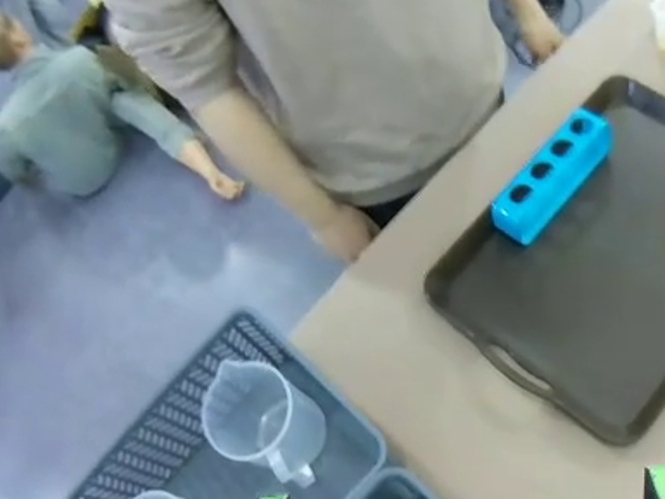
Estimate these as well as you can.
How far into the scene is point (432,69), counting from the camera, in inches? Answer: 28.1 inches.
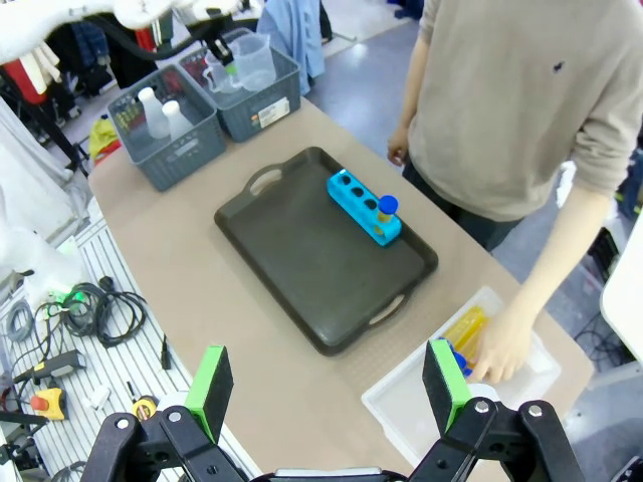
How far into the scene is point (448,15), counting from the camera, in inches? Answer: 19.7 inches.
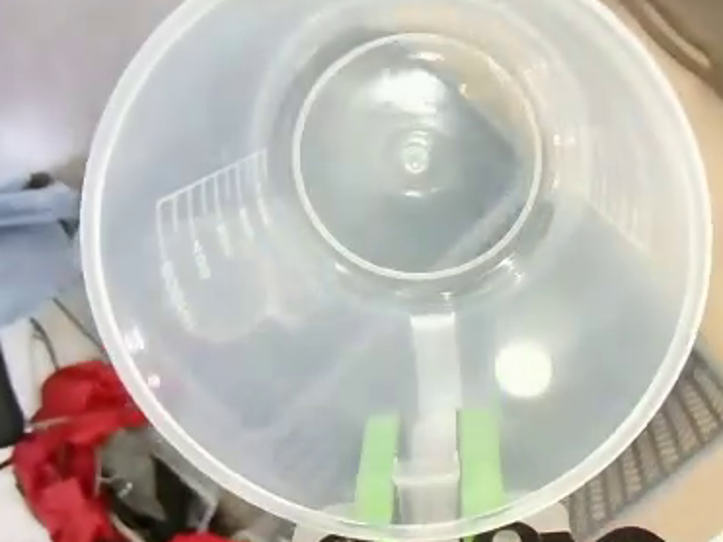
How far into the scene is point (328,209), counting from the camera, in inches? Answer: 7.6 inches.
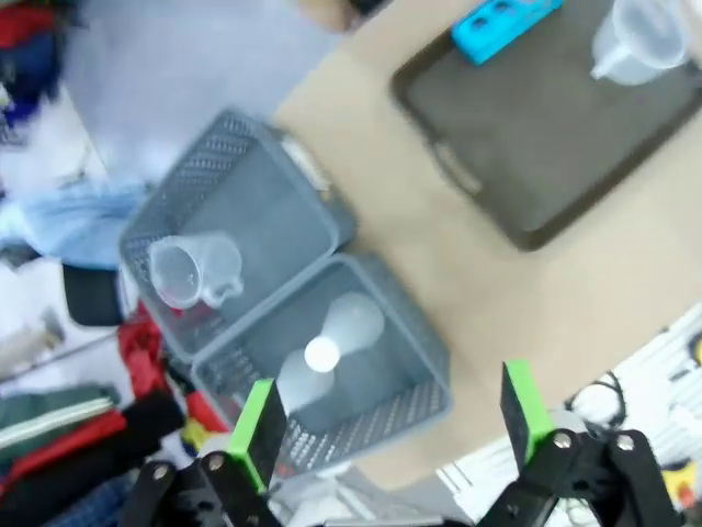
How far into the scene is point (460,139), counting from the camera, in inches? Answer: 19.0 inches.
